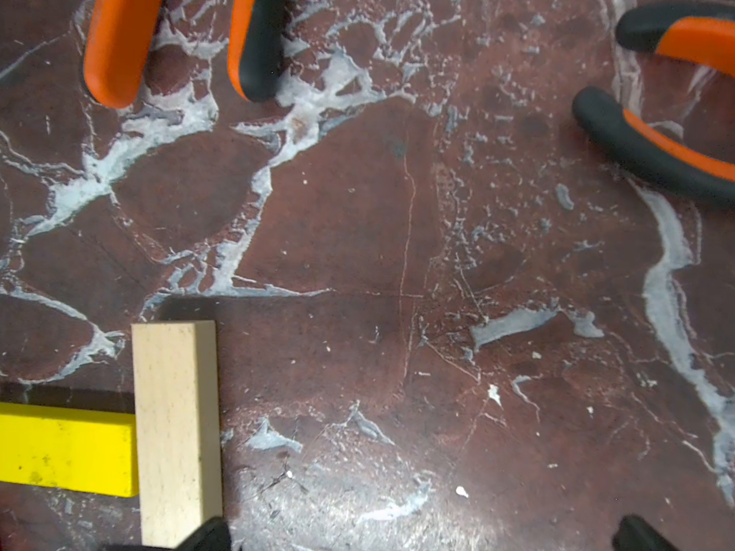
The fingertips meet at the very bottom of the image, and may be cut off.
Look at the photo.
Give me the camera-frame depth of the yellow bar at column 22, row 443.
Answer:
175 millimeters
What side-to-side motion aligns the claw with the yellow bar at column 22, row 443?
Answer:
Left by 180 millimeters
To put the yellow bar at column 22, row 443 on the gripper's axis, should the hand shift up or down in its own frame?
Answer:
Down
